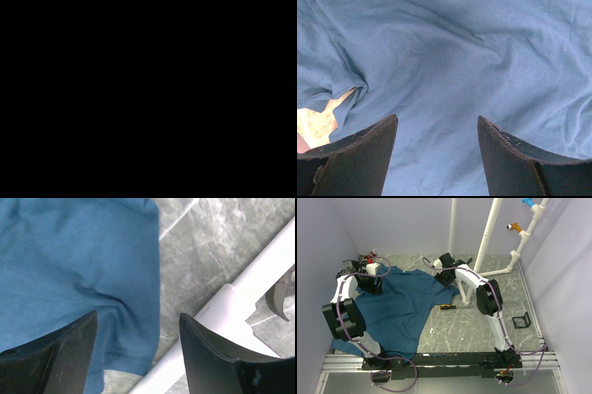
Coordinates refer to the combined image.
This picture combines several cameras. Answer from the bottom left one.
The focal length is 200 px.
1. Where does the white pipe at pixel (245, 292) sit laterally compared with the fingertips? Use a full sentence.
The arm's lateral step to align the jaws with the white pipe at pixel (245, 292) is 9.0 cm right.
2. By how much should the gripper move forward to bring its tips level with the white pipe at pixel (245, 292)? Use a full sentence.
To be level with the white pipe at pixel (245, 292), the gripper must still advance 2.6 cm.
